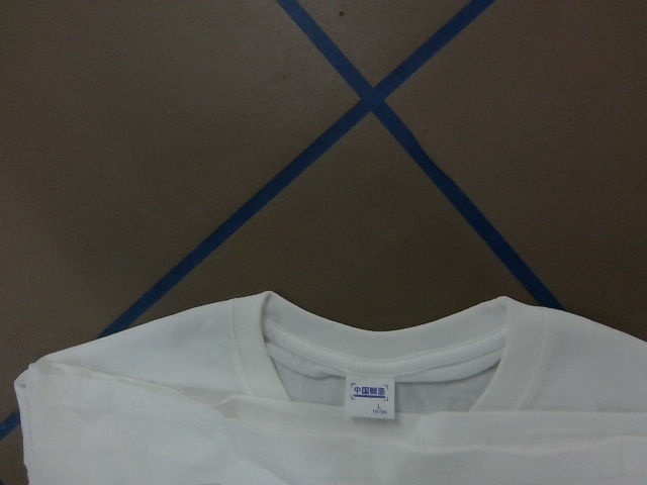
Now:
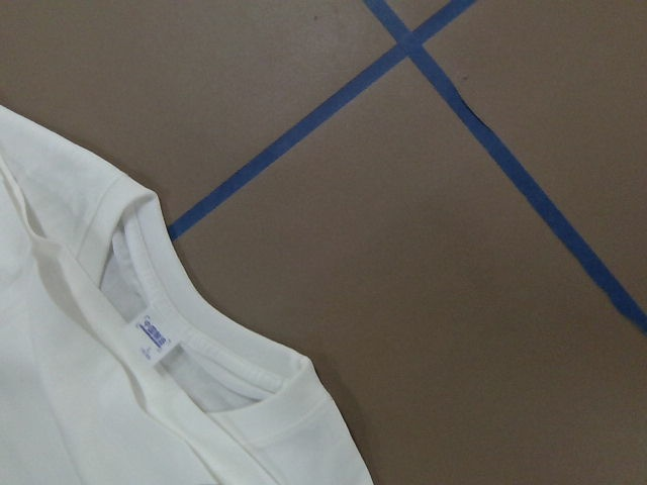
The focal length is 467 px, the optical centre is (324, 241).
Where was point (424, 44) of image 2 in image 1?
[385, 100]
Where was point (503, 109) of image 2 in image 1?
[461, 159]
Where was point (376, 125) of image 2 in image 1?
[346, 177]
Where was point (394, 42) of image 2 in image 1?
[359, 99]
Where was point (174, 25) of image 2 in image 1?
[155, 88]
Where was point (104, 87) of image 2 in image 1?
[94, 148]
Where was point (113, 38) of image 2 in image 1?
[99, 102]
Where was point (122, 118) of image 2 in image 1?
[113, 177]
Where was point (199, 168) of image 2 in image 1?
[187, 222]
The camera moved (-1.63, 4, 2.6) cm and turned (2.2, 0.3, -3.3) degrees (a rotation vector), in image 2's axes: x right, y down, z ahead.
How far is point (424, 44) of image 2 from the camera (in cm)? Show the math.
In image 1: (385, 100)
Lens distortion: small
Without the rotation = (385, 100) rotated by (-2.2, -0.3, 3.3) degrees = (389, 123)
Disparity in y = 123 - 44 = 79 px
Pixels from centre = 123 - 241 = -118 px
Depth = (focal length × move down - pixels from centre × move ahead) / disparity = (467 × 4 - (-118) × 2.6) / 79 = (1868 - (-306.8)) / 79 = 2174.8 / 79 = 27.5 cm
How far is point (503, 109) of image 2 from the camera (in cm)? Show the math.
In image 1: (461, 159)
Lens distortion: small
Without the rotation = (461, 159) rotated by (-2.2, -0.3, 3.3) degrees = (462, 185)
Disparity in y = 185 - 109 = 76 px
Pixels from centre = 185 - 241 = -56 px
Depth = (focal length × move down - pixels from centre × move ahead) / disparity = (467 × 4 - (-56) × 2.6) / 76 = (1868 - (-145.6)) / 76 = 2013.6 / 76 = 26.5 cm
